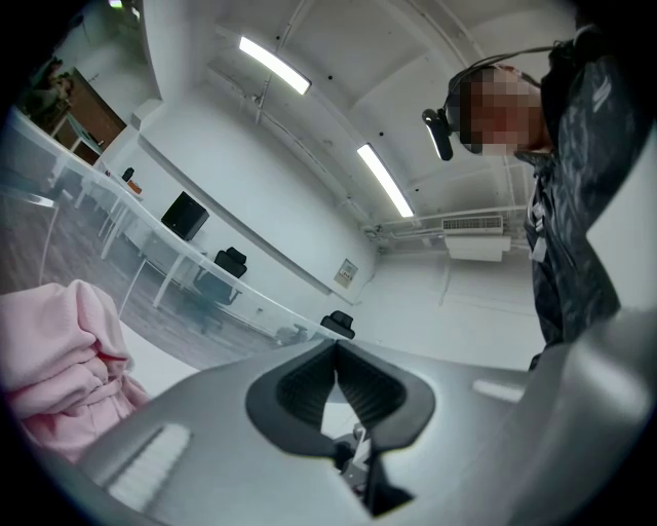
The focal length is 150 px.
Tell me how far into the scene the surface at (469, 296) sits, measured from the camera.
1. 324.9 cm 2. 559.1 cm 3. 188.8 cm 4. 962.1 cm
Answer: 3. 188.8 cm
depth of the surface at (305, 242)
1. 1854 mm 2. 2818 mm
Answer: 2. 2818 mm
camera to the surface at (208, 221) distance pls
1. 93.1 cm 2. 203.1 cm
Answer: 2. 203.1 cm
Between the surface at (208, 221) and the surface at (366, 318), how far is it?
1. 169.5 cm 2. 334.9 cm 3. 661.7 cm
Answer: 2. 334.9 cm
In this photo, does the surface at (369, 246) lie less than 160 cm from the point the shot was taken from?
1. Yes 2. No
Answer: 2. No
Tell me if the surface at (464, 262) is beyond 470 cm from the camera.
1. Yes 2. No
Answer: 2. No
